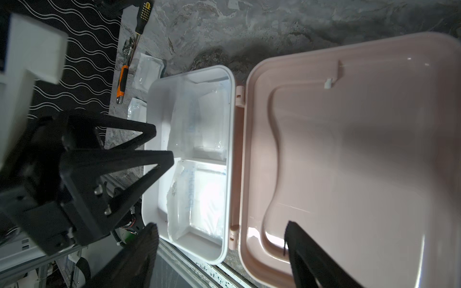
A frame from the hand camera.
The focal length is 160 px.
**What's the straight-line gap from fingertip to the lid at pixel (351, 163)? Tell me briefly.**
The gap is 5.6 in.

